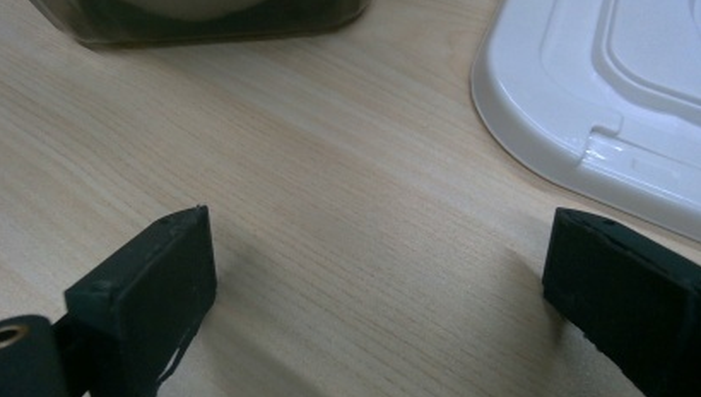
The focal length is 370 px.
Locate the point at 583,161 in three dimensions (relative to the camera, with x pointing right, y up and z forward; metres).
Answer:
(0.067, 0.011, 0.107)

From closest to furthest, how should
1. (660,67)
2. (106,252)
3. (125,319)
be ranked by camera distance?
1. (125,319)
2. (106,252)
3. (660,67)

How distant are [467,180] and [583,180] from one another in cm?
3.4

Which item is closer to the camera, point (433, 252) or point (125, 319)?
point (125, 319)

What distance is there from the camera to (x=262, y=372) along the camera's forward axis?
0.291 ft

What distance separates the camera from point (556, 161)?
111 mm

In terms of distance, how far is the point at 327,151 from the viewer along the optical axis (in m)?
0.119

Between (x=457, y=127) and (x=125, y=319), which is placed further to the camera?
(x=457, y=127)

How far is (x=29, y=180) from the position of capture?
0.113 metres

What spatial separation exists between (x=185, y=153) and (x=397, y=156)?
2.67 inches

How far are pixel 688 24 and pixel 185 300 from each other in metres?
0.181

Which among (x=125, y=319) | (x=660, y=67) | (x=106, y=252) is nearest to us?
(x=125, y=319)

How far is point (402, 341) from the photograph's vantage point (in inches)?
3.64

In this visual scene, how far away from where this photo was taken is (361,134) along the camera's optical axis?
122mm

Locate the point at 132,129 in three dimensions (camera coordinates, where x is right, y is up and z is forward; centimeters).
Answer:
(-7.3, 2.3, 12.2)

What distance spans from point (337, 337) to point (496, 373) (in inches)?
1.54

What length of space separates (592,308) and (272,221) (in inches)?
3.13

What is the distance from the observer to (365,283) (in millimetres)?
99

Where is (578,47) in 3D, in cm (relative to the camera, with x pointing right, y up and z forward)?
(7.9, 5.2, 12.9)

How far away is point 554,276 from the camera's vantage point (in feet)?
0.274

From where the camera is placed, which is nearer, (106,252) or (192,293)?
(192,293)

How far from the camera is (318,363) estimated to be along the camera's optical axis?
9.0 cm
